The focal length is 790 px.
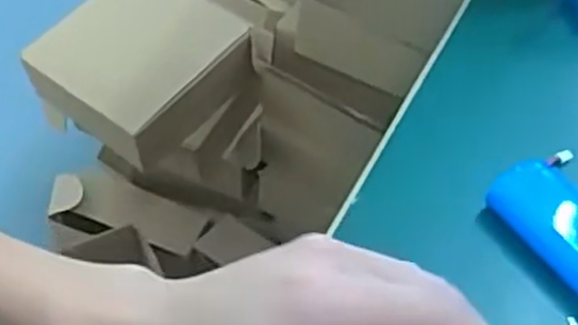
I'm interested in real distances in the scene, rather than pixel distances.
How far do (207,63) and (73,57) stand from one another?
15.3 cm

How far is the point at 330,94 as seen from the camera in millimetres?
782

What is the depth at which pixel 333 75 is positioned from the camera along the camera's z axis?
0.779 metres

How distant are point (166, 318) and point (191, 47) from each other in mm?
605

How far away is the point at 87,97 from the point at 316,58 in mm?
251

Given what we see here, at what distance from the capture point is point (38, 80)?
34.10 inches

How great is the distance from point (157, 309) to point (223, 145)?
0.653 m

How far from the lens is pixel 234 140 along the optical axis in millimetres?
979

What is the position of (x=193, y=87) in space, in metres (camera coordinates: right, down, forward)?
(-0.108, -0.084, 0.874)

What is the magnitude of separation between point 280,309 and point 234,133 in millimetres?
701

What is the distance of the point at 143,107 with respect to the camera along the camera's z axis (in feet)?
2.718

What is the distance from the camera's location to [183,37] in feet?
2.937

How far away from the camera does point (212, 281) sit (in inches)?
12.57

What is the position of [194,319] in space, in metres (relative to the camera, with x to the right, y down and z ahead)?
(-0.037, 0.060, 0.306)

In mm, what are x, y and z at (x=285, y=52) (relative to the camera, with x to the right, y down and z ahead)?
(-4, -113, 805)

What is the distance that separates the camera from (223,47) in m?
0.888

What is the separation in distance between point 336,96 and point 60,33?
35.2 cm

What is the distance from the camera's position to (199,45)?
88.5cm
